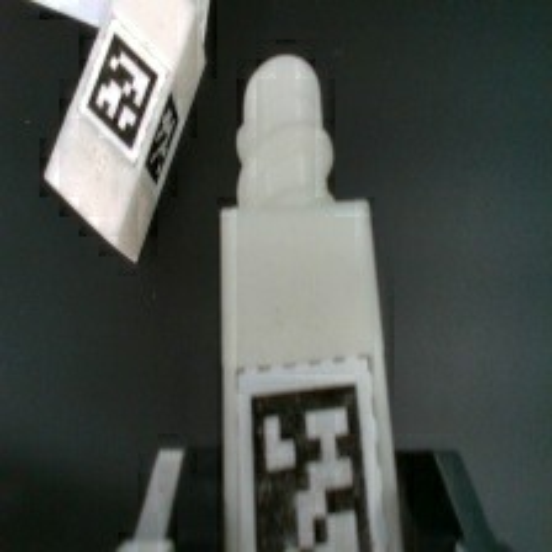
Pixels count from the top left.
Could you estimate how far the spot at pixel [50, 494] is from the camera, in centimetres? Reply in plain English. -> Relative to the camera, the spot at pixel [50, 494] sits at a depth of 16.4 cm.
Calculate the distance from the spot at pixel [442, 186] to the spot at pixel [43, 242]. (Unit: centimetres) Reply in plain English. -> In the real scene, the spot at pixel [442, 186] and the spot at pixel [43, 242] are separated by 18.3 cm, point to point.
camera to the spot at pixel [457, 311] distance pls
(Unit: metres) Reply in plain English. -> The spot at pixel [457, 311] lies at roughly 0.185 m from the camera.
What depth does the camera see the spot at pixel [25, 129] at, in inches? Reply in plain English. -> The estimated depth of the spot at pixel [25, 129] from the camera is 6.8 in.
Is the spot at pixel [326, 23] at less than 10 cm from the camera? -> nope
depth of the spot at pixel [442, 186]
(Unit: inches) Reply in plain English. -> The spot at pixel [442, 186] lies at roughly 7.4 in from the camera.
